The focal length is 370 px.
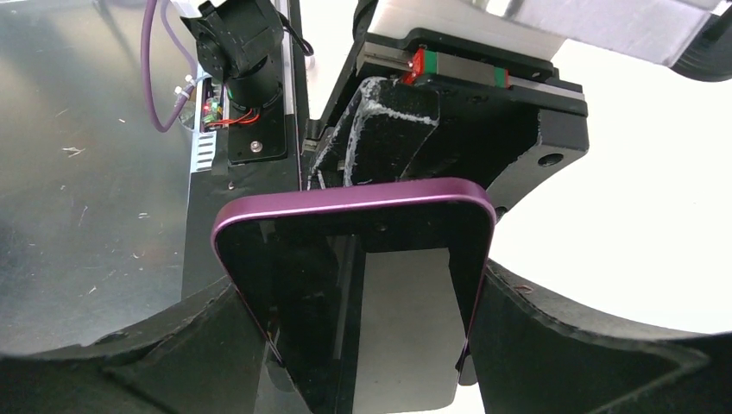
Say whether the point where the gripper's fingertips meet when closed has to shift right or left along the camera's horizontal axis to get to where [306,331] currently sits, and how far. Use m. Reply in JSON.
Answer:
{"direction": "left", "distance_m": 0.018}

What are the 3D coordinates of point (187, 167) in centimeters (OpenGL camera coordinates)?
(-21.6, 5.1, -44.8)

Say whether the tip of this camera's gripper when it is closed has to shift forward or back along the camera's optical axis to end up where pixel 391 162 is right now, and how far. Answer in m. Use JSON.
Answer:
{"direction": "back", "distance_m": 0.028}

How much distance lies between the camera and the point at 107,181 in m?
0.442

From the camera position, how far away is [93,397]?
4.3cm

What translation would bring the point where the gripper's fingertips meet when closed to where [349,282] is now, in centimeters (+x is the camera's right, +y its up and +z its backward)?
(-0.4, -0.3, 4.2)

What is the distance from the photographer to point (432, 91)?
112 millimetres

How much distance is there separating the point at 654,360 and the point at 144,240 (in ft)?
1.495

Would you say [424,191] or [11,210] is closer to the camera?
[424,191]

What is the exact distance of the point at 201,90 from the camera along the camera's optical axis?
489 millimetres

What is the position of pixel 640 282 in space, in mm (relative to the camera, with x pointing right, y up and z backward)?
(278, -73, -374)

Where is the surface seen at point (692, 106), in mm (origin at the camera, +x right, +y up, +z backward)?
(412, 131, -467)

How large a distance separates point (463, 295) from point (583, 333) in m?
0.042

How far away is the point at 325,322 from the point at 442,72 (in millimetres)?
85

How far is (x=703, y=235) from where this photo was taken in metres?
0.394

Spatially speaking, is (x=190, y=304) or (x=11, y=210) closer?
(x=190, y=304)

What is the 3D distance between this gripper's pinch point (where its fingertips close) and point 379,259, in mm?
48

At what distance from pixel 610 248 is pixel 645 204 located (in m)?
0.073

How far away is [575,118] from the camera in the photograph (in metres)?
0.126

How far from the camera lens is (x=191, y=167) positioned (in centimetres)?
44.6

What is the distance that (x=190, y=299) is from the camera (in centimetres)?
9.4

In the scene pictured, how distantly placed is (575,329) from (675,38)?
58 mm

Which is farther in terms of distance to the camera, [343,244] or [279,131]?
[279,131]

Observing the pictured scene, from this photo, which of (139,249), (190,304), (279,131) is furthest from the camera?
(279,131)

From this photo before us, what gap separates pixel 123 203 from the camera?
0.429m

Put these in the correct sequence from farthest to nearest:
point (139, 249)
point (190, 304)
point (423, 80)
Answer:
1. point (139, 249)
2. point (423, 80)
3. point (190, 304)

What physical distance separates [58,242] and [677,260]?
666 millimetres
